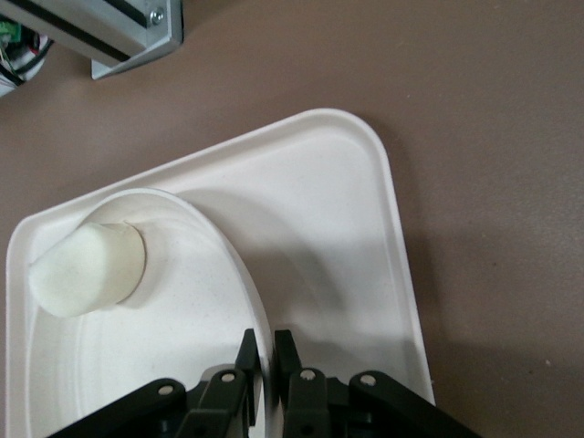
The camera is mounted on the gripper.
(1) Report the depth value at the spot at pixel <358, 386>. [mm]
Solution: 108 millimeters from the camera.
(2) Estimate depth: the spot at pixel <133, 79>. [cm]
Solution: The depth is 25.0 centimeters.
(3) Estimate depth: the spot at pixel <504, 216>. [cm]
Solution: Close to 13.7 centimeters.
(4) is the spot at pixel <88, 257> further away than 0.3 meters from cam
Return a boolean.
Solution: False
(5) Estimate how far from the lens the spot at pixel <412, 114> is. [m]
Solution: That's 0.157 meters.
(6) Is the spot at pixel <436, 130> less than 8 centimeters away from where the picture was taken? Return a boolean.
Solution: False
